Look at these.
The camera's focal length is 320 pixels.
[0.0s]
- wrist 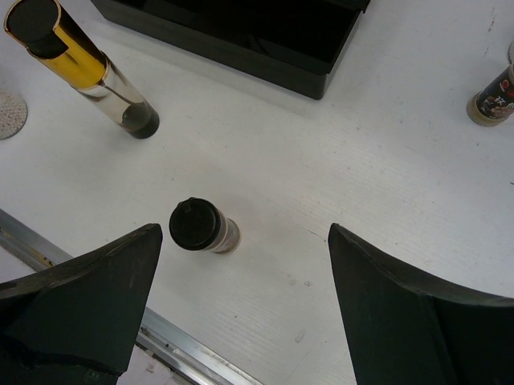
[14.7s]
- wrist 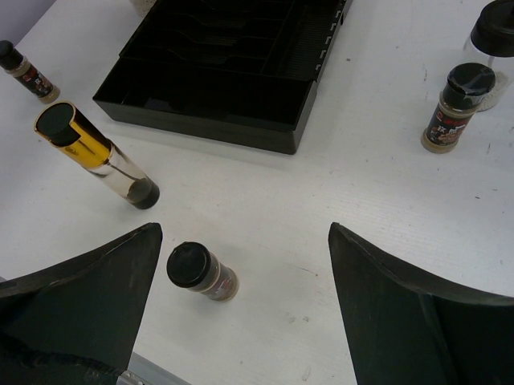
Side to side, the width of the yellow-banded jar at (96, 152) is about 40 mm.
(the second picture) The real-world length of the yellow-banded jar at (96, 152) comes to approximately 170 mm.
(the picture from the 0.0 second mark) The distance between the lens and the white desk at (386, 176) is 337 mm.
